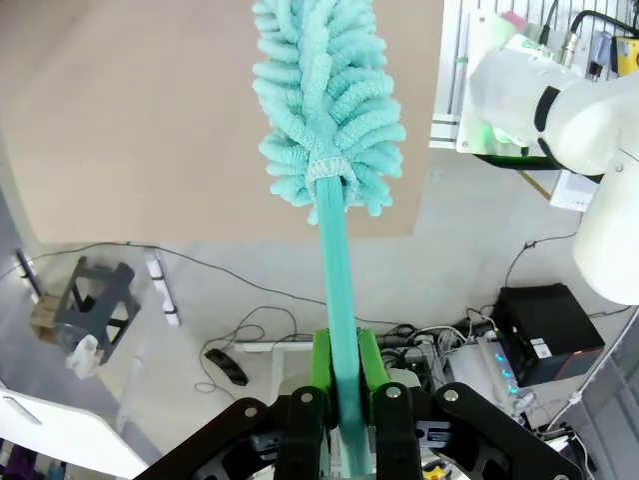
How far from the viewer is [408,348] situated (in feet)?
6.24

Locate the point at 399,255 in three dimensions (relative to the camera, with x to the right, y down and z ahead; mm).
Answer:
(345, 41, 1617)

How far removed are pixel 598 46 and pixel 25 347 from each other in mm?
3259

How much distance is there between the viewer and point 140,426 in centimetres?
263.3

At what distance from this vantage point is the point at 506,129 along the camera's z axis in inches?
18.16

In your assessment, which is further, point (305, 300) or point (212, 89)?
point (305, 300)

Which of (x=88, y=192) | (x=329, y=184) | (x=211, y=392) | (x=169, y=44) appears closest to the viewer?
(x=329, y=184)

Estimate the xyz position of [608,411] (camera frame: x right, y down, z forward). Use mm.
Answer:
(2577, 1491, 2287)

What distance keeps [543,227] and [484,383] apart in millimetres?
850

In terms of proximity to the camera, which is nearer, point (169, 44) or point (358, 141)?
point (358, 141)

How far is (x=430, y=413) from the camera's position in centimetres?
9.7

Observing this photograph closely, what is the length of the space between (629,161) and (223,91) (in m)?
0.42

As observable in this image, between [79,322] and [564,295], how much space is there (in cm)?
245.9

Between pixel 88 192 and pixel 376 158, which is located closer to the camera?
pixel 376 158

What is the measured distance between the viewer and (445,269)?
5.509 feet

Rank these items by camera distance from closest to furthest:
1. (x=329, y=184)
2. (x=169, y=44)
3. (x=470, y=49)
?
(x=329, y=184) → (x=169, y=44) → (x=470, y=49)

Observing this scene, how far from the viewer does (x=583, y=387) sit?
2.56 meters

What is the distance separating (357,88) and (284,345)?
1.89 meters

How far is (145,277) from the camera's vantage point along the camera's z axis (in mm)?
1635

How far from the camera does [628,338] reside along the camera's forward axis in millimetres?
2205

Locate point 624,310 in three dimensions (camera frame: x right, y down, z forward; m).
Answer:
(2.297, 0.488, 2.048)

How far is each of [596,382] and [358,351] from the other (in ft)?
12.08

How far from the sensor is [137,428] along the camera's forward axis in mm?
2656
